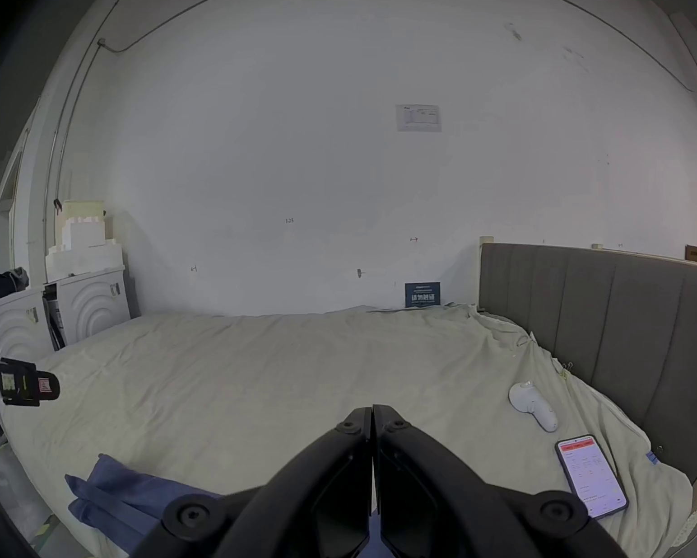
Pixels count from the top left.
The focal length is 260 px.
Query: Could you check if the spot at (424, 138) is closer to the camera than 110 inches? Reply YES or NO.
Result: YES
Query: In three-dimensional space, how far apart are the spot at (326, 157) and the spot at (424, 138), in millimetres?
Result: 495 millimetres
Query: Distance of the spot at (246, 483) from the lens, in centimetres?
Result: 28.6 centimetres
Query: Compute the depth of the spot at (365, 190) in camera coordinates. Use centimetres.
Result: 119.7 centimetres
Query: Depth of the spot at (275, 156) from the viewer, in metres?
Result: 1.220 metres
